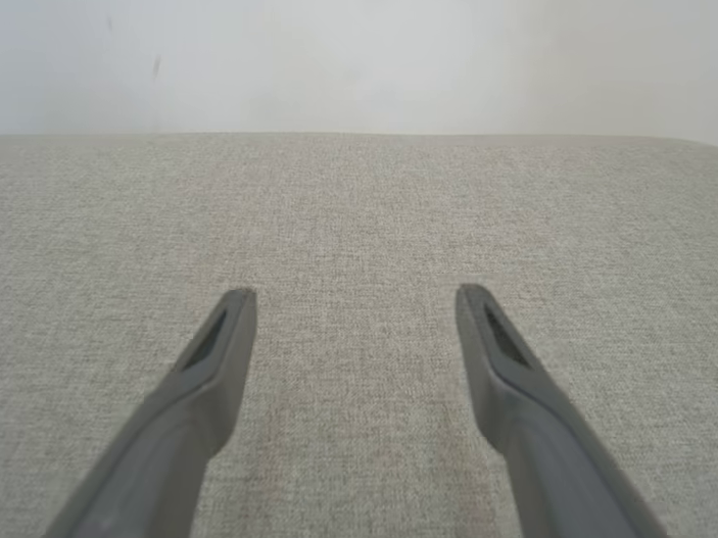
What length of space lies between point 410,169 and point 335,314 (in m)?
0.130

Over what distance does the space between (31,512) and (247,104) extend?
0.426 meters

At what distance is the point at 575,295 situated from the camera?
19.2 cm

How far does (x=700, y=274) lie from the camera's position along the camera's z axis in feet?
0.684

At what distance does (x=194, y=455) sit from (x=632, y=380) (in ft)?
0.463

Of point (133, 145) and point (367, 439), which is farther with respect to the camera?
point (133, 145)

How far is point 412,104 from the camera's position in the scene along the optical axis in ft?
1.595

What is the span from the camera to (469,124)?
496 mm

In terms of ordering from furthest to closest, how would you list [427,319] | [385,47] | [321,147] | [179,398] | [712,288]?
[385,47] → [321,147] → [712,288] → [427,319] → [179,398]

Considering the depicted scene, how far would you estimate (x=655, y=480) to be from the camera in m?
0.131

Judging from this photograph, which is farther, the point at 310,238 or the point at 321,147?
the point at 321,147

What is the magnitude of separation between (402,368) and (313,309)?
0.041 metres

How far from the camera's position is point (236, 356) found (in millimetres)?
94

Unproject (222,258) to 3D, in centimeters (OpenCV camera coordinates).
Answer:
(-5.5, -0.4, 20.3)

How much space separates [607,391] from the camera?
0.508ft

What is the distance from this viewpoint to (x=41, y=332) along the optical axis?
0.555 ft

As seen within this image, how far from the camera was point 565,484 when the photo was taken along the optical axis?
6.7 cm

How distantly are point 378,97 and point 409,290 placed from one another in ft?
1.109

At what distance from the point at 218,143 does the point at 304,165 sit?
0.216ft

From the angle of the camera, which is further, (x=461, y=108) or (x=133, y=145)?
(x=461, y=108)

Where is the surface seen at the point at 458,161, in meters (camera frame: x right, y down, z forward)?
(0.058, -0.062, 0.292)

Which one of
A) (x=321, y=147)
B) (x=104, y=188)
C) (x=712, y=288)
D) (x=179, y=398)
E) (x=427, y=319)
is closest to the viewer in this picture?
(x=179, y=398)

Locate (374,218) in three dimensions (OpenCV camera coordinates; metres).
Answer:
(0.007, -0.023, 0.231)
